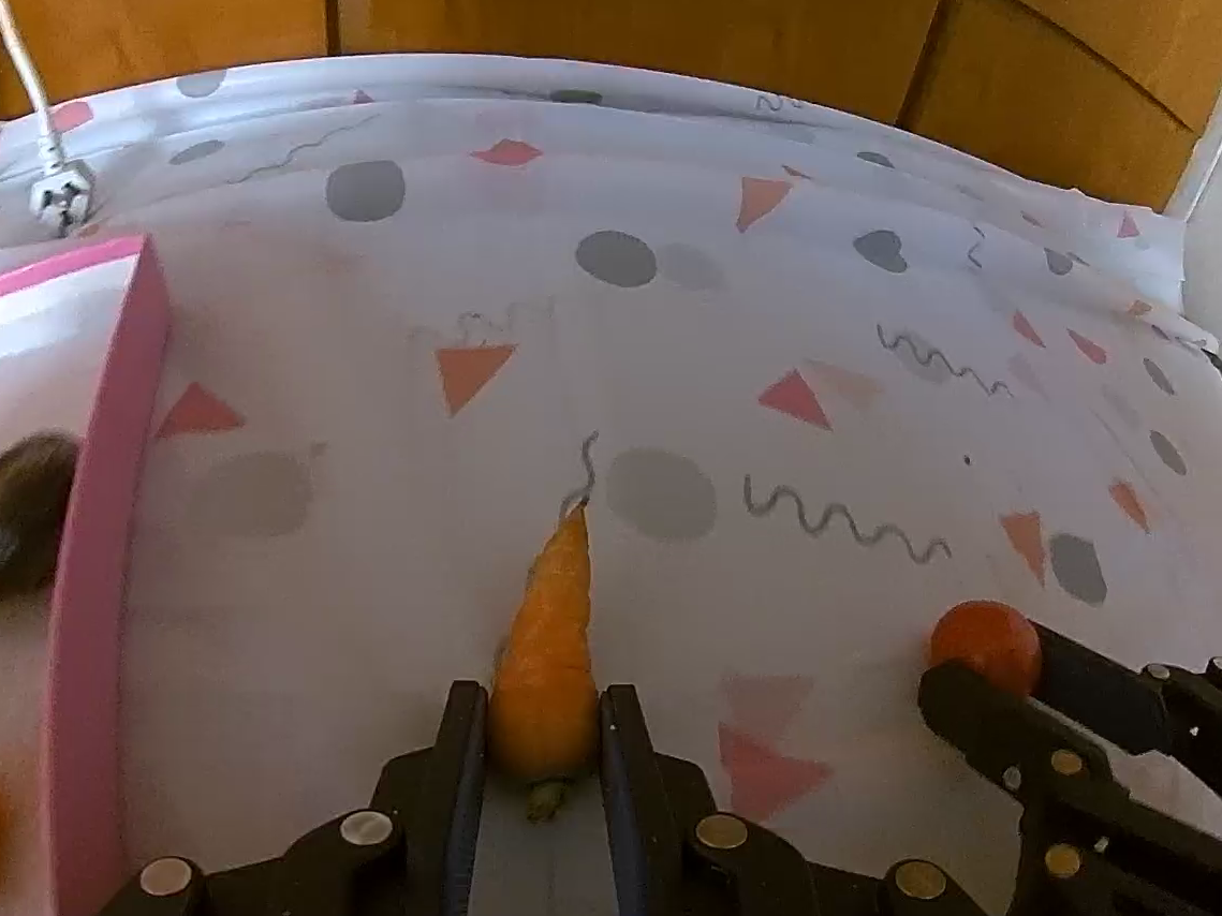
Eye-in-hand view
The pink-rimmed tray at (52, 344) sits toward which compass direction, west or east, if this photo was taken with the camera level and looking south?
East
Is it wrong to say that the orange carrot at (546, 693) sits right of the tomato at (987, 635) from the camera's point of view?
Yes
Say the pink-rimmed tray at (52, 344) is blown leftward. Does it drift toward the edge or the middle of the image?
The edge
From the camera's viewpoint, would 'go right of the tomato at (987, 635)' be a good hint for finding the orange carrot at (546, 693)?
No
